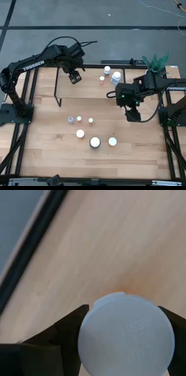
**the depth at the spot at (x=74, y=369) in centimetres? Format: JSON**
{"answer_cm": 7.3}

**Compute the depth of the spot at (x=149, y=349) in camera coordinates. Use centimetres. Format: JSON**
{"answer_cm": 7.1}

**What's the front-to-back distance from the white-capped bottle at pixel (x=127, y=335) to the spot at (x=175, y=282), relative to the camera in centimetres? Format: JSON**
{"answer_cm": 6.8}

